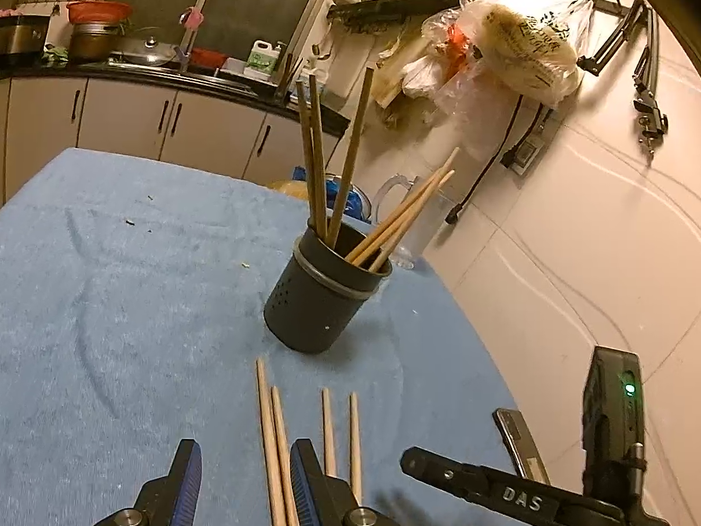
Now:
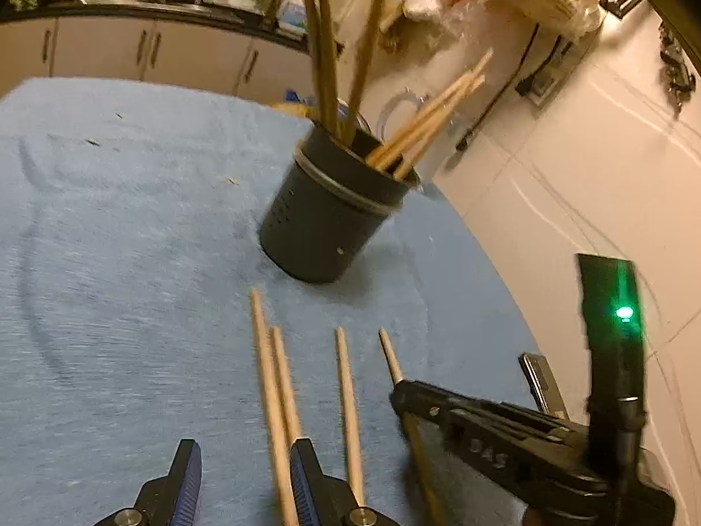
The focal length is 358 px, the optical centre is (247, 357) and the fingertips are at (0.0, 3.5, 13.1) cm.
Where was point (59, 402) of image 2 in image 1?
[111, 430]
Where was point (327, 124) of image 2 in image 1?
[317, 228]
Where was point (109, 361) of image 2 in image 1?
[149, 403]
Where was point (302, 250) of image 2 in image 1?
[297, 327]
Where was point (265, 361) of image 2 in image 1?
[266, 411]
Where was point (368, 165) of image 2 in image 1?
[347, 262]
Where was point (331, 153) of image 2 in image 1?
[319, 251]
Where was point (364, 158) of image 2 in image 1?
[345, 256]
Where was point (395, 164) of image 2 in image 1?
[371, 259]
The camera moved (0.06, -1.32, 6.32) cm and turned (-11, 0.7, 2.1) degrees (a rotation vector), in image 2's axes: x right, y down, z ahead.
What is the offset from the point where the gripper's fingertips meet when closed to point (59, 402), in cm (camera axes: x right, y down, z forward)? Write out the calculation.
In image 1: (111, 430)
Lens distortion: too large to triangulate
Estimated depth ≈ 15.0 cm
Right of the camera ≈ -8.8 cm
Down from the camera ≈ 2.1 cm
Offset = (right, down, depth) - fingertips = (-8.8, 2.1, 15.0) - (0.0, 3.5, 13.1) = (-8.8, -1.4, 1.9) cm
Is that point where the fingertips would close? no
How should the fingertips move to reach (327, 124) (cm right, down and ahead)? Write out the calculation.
In image 1: (317, 228)
Lens distortion: too large to triangulate
Estimated depth ≈ 17.1 cm
Right of the camera ≈ 4.7 cm
Down from the camera ≈ -13.5 cm
Offset = (right, down, depth) - fingertips = (4.7, -13.5, 17.1) - (0.0, 3.5, 13.1) = (4.7, -17.0, 4.0) cm
Is that point where the fingertips would close? no
